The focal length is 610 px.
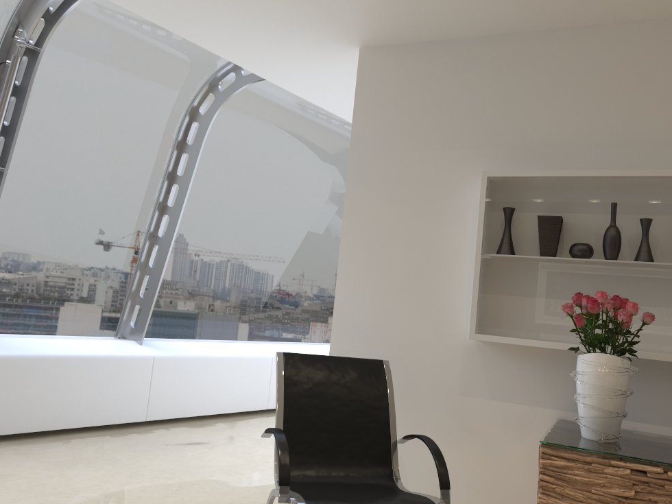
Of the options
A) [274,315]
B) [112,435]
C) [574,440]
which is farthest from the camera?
[274,315]

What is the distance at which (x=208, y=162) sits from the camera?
19.4 ft

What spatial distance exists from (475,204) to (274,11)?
1630 millimetres

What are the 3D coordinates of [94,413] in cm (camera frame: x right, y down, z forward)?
(-199, 133, 500)

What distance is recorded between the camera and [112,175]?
17.1 feet

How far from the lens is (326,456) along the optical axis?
9.67ft

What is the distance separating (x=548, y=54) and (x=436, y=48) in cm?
67

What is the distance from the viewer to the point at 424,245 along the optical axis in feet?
11.8

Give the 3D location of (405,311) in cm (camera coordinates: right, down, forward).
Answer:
(41, 35, 359)

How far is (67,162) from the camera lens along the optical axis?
4896 millimetres

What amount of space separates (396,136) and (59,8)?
2433mm

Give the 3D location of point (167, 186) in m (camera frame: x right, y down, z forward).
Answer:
(-1.55, -0.61, 5.61)

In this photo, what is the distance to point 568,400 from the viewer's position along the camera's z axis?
317 cm

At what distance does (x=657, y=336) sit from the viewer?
2.88 metres

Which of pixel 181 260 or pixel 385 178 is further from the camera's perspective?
pixel 181 260

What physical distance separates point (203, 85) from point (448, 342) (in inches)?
131

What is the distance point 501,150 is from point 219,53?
210cm

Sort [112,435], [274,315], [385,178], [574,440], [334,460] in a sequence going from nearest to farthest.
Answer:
[574,440], [334,460], [385,178], [112,435], [274,315]

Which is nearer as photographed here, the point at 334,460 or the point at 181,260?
the point at 334,460

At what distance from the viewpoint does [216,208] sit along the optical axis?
6140 mm

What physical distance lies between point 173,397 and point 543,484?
3.97 meters

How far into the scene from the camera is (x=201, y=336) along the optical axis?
21.4 ft

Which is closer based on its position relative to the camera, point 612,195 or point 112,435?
point 612,195
